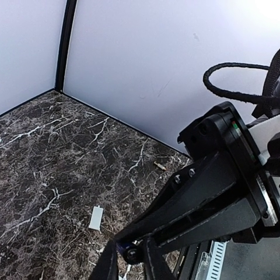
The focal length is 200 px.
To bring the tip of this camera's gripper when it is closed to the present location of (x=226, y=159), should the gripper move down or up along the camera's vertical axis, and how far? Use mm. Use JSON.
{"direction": "up", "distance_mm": 43}

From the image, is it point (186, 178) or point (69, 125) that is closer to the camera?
point (186, 178)

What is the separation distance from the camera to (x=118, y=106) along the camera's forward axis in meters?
0.822

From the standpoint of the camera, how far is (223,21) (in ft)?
1.688

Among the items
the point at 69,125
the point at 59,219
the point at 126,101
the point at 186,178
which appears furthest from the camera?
the point at 126,101

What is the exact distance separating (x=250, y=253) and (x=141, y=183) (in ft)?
1.324

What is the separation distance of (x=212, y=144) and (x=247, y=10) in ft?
1.961

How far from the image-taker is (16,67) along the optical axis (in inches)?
23.15

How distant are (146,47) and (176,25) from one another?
0.445 feet

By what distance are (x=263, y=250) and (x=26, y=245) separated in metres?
0.658

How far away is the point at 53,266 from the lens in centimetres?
32.1

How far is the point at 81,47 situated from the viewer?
75.2cm

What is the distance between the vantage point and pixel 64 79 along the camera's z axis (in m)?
0.871

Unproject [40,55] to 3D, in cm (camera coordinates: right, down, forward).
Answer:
(-39.0, -34.0, 67.9)

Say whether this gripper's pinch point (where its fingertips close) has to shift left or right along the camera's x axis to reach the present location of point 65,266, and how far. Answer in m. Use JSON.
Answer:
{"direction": "left", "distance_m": 0.142}

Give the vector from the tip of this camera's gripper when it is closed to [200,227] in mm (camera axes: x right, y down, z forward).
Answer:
(38, -7, 8)

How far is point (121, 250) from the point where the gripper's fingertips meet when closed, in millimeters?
7

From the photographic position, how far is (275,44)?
478mm

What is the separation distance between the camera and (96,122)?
0.722 meters

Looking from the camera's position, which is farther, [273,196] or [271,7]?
[271,7]

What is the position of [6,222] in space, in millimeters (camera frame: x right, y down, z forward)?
(-294, 184, 350)

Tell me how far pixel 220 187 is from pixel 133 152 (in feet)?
1.834

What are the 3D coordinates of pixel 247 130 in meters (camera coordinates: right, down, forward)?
(0.071, -0.006, 0.120)

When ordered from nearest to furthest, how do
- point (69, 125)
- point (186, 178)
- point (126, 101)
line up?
1. point (186, 178)
2. point (69, 125)
3. point (126, 101)

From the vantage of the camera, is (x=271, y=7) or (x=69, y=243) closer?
(x=69, y=243)

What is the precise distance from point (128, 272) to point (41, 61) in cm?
83.7

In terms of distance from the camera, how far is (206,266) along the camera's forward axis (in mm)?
409
